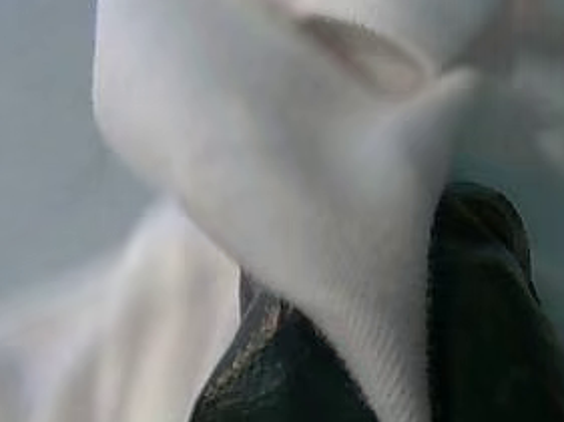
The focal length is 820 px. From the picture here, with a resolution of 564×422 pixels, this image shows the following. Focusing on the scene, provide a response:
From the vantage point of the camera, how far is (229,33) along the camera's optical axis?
86mm

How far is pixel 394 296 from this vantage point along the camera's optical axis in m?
0.065

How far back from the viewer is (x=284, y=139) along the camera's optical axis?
7.2cm

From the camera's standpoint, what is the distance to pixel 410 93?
8.7 centimetres

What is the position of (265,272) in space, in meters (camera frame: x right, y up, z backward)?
(-0.001, -0.005, -0.067)

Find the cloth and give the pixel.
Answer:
(314, 103)

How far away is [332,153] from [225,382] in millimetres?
21

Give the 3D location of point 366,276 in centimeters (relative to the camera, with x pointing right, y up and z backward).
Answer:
(0.7, -0.5, -6.6)

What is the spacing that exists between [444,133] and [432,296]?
1.9cm

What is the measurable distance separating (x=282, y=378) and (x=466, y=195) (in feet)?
0.075

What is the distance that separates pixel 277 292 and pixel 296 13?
0.040m

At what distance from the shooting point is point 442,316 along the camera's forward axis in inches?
2.49

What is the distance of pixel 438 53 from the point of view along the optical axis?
0.299 feet

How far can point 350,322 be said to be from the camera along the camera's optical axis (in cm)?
6.4

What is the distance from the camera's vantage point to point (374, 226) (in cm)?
6.7
